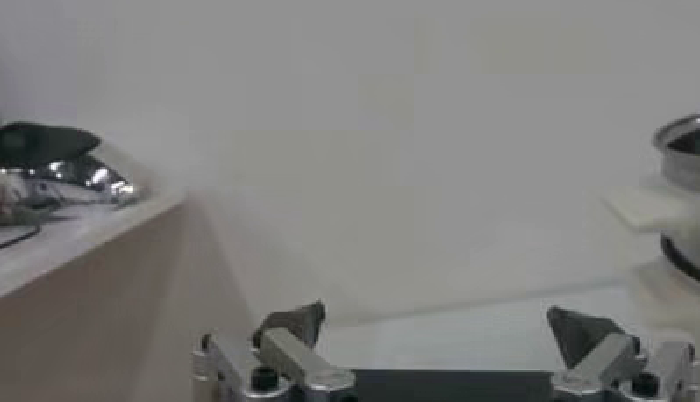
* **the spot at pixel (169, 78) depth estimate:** 735 millimetres
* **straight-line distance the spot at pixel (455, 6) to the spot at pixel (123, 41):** 409 millimetres
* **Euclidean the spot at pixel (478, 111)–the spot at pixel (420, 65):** 87 millimetres
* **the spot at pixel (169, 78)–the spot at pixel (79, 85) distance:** 119 millimetres
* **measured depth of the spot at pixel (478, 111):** 668 millimetres
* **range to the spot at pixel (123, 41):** 736 millimetres
